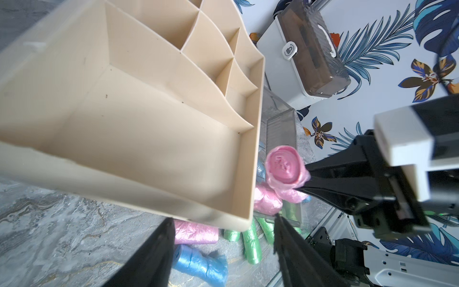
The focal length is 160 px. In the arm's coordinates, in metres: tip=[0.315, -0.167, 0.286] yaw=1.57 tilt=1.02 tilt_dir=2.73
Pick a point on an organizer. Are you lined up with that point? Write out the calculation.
Organizer: at (131, 83)
Where the gripper would land, going straight down: (211, 224)
Gap right in the image: about -0.068 m
Gap up in the image: about 0.099 m
Image right, in the arm's axes = (cos(yaw), sin(yaw)) = (cos(1.57), sin(1.57)) = (0.001, 1.000)
Image up, in the arm's axes = (-sin(yaw), cos(yaw)) = (-1.000, 0.001)
Move = gap right * image right + gap up * image up = -0.068 * (0.001, 1.000) + 0.099 * (-1.000, 0.001) = (-0.099, -0.068) m
Target = tip + move = (0.315, -0.167) + (-0.099, -0.068) = (0.216, -0.235) m
Distance to move = sqrt((-0.099)^2 + (-0.068)^2) = 0.120 m
Lined up (within 0.02 m)? 0.120 >= 0.02, so no
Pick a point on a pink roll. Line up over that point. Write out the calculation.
Pink roll: at (192, 233)
Where the gripper would land, going straight down: (211, 224)
Gap right in the image: about 0.080 m, ignoring height (the point only appears left of the landing spot because of the viewpoint)
Gap up in the image: about -0.027 m
Image right, in the arm's axes = (cos(yaw), sin(yaw)) = (cos(1.57), sin(1.57)) = (0.001, 1.000)
Image up, in the arm's axes = (-sin(yaw), cos(yaw)) = (-1.000, 0.001)
Move = gap right * image right + gap up * image up = 0.080 * (0.001, 1.000) + (-0.027) * (-1.000, 0.001) = (0.027, 0.080) m
Target = tip + move = (0.315, -0.167) + (0.027, 0.080) = (0.342, -0.087) m
Distance to move = sqrt(0.027^2 + 0.080^2) = 0.084 m
Lined up to begin with (within 0.02 m)? 0.084 >= 0.02, so no
